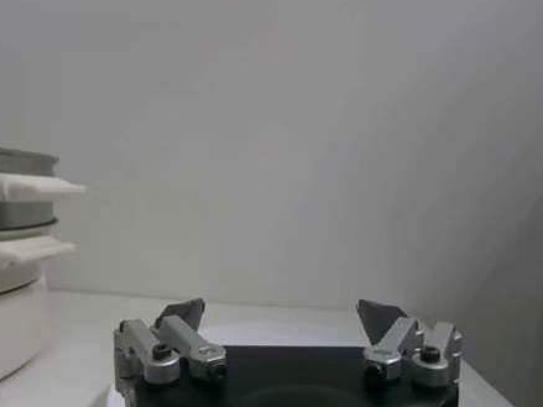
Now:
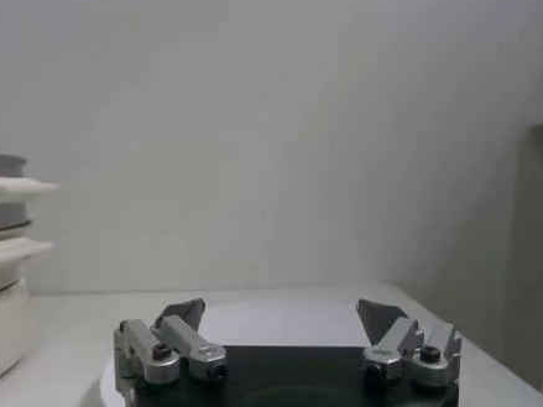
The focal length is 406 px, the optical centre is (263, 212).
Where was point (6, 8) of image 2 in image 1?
[58, 11]
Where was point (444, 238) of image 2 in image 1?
[476, 275]
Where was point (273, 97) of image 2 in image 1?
[310, 115]
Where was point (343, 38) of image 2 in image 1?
[385, 62]
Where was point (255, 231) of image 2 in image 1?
[279, 250]
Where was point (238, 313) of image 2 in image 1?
[254, 334]
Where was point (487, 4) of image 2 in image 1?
[541, 36]
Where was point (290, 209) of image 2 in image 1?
[316, 231]
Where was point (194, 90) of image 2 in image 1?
[231, 103]
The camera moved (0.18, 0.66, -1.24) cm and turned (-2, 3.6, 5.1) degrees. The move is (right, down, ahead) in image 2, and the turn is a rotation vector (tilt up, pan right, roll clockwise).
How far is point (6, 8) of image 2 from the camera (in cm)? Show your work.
Same point in image 1: (58, 11)
Lens distortion: small
Without the rotation = (58, 11) rotated by (2, -3.6, -5.1) degrees = (2, 7)
Parallax in x = 2 - 6 = -4 px, too small to triangulate
Depth ~ 66.8 cm
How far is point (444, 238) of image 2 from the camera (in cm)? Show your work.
Same point in image 1: (476, 275)
Lens distortion: small
Without the rotation = (476, 275) rotated by (2, -3.6, -5.1) degrees = (448, 242)
Parallax in x = 448 - 444 = 4 px, too small to triangulate
Depth ~ 74.8 cm
